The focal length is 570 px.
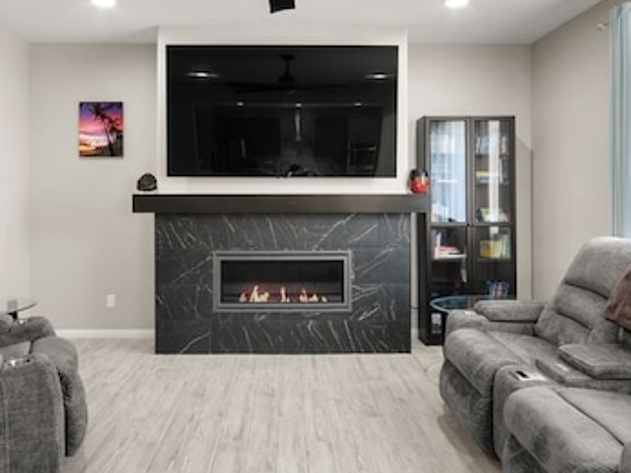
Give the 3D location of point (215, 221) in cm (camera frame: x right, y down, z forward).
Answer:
(-83, -14, 469)

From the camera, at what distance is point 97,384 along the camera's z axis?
3.92 metres

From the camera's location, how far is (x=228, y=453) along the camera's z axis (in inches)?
114

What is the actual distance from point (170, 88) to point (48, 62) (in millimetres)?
1346

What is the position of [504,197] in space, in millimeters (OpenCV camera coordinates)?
(1668, -358, 5118)

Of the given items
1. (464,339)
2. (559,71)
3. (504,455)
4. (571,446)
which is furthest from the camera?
(559,71)

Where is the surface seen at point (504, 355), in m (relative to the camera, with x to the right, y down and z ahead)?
(0.93, 0.58, 2.91)

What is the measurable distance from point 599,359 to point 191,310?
3.09 metres

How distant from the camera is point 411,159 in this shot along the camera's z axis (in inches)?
206

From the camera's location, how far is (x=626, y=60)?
352 centimetres

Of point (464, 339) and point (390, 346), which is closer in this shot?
point (464, 339)

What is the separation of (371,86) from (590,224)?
6.56 ft

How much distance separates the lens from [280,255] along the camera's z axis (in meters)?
4.73

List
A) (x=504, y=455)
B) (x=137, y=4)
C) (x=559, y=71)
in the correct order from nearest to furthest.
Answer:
1. (x=504, y=455)
2. (x=137, y=4)
3. (x=559, y=71)

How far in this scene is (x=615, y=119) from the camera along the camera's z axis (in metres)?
3.67

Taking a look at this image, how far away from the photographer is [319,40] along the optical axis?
15.4ft

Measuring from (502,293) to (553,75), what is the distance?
193 centimetres

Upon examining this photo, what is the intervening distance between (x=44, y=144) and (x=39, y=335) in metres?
2.53

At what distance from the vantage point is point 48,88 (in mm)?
5028

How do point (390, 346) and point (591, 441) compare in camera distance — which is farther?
point (390, 346)

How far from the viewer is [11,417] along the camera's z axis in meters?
2.33

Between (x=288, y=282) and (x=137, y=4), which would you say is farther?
(x=288, y=282)

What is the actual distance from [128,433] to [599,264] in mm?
2741
